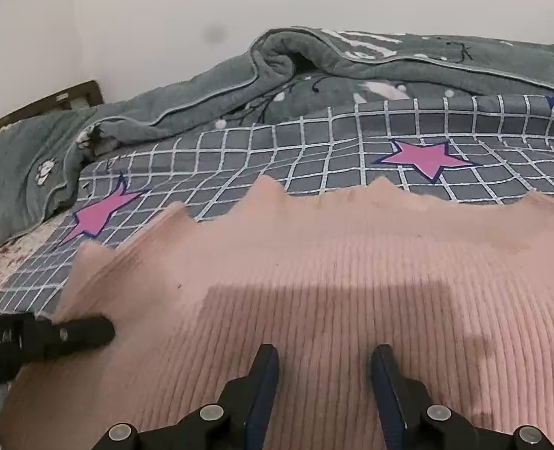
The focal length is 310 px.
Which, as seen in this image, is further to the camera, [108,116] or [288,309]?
[108,116]

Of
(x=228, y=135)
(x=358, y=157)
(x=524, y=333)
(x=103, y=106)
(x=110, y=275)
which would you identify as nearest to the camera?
(x=524, y=333)

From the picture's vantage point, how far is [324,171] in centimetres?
34.8

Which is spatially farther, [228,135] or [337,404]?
[228,135]

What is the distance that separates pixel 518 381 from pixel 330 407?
0.067 meters

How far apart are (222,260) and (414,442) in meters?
0.141

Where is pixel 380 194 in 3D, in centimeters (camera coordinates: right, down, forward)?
(7.9, -2.5, 23.4)

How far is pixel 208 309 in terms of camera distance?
0.457 ft

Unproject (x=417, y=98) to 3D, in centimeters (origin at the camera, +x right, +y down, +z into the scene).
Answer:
(19.4, -19.2, 39.8)

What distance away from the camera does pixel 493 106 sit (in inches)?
13.16

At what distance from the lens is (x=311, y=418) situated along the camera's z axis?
0.288 feet

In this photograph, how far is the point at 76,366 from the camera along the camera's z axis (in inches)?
5.05

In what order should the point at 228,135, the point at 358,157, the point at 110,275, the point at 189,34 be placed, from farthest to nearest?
the point at 189,34
the point at 228,135
the point at 358,157
the point at 110,275

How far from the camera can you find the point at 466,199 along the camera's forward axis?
0.806ft

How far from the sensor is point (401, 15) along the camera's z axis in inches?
25.07

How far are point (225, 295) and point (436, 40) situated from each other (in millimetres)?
625

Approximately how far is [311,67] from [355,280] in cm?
46.3

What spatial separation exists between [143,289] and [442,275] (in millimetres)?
162

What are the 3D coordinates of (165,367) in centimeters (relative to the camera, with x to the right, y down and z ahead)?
(-5.0, 5.8, 11.7)

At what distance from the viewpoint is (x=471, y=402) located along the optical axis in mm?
74

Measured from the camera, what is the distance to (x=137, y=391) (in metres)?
0.110

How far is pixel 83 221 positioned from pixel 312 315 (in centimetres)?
44.8

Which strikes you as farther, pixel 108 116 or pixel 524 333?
pixel 108 116
